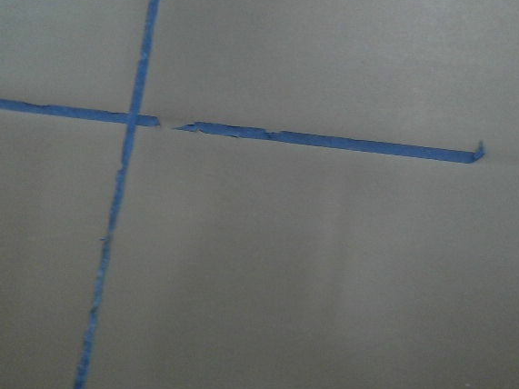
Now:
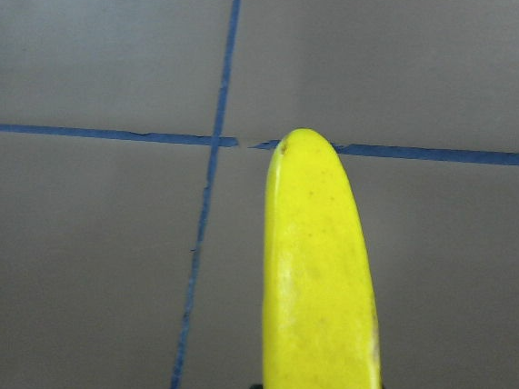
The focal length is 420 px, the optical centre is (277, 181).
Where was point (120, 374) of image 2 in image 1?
[10, 382]
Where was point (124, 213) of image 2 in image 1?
[15, 196]
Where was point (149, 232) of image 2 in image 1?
[48, 218]
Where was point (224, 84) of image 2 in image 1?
[142, 57]
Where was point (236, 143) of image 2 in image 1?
[157, 122]
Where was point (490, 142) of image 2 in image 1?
[412, 136]
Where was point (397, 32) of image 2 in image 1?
[330, 22]
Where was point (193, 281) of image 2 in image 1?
[103, 273]
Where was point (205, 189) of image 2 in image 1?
[119, 171]
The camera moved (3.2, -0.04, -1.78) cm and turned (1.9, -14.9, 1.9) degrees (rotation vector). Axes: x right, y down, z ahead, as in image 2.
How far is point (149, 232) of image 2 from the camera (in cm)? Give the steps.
Match in image 1: (48, 218)
Lens distortion: small
With the camera's turn undone = (48, 218) rotated by (-1.9, 14.9, -1.9) degrees = (175, 233)
Shift in x = 175 - 149 = 26 px
Pixels from centre = 175 - 277 = -102 px
Depth = (focal length * move right - pixels from centre * move ahead) / shift = (420 * 3.2 - (-102) * (-1.78)) / 26 = (1344 - 181.56) / 26 = 1162.44 / 26 = 44.7 cm
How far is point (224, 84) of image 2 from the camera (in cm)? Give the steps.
Match in image 1: (142, 57)
Lens distortion: small
With the camera's turn undone = (142, 57) rotated by (-1.9, 14.9, -1.9) degrees = (253, 80)
Shift in x = 253 - 224 = 29 px
Pixels from centre = 253 - 277 = -24 px
Depth = (focal length * move right - pixels from centre * move ahead) / shift = (420 * 3.2 - (-24) * (-1.78)) / 29 = (1344 - 42.72) / 29 = 1301.28 / 29 = 44.9 cm
